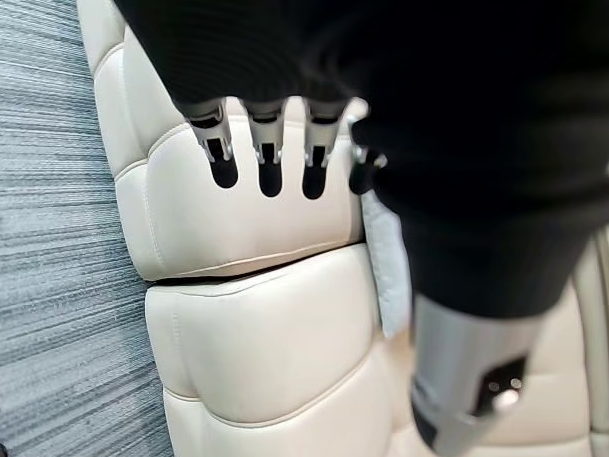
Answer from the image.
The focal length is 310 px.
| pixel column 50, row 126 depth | 65.0 centimetres |
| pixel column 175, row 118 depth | 44.3 centimetres |
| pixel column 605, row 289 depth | 71.6 centimetres |
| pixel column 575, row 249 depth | 6.2 centimetres |
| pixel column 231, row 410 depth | 46.1 centimetres |
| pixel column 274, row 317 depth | 48.6 centimetres |
